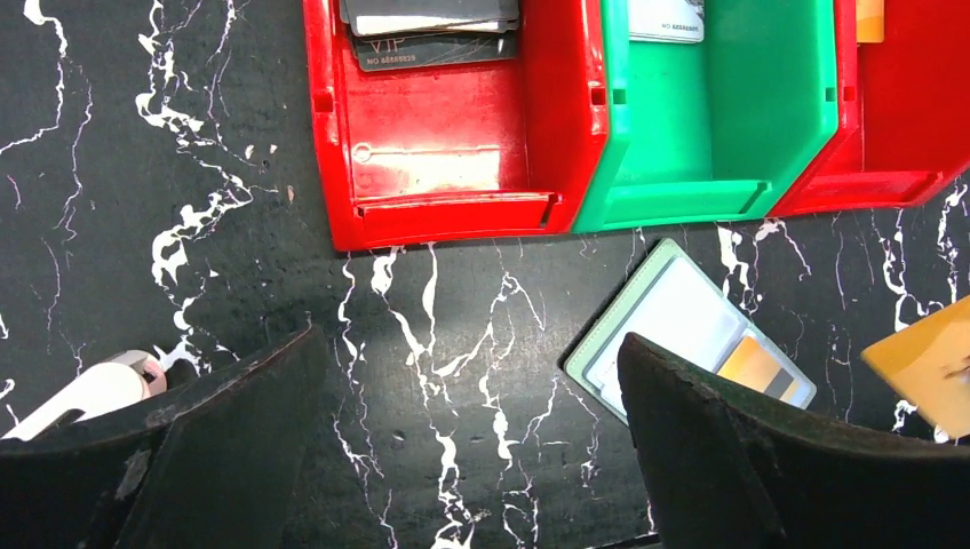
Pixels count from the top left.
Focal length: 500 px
To grasp the small pinkish-white clip, the jaws have to slide left.
From the end effector fingertips to the dark card at pixel (x=392, y=52) it is 0.176 meters.
From where the picture was taken, the small pinkish-white clip is about 0.221 meters away.
In the photo, the tan-gold credit card at pixel (x=921, y=357) is found to the right of the gripper.
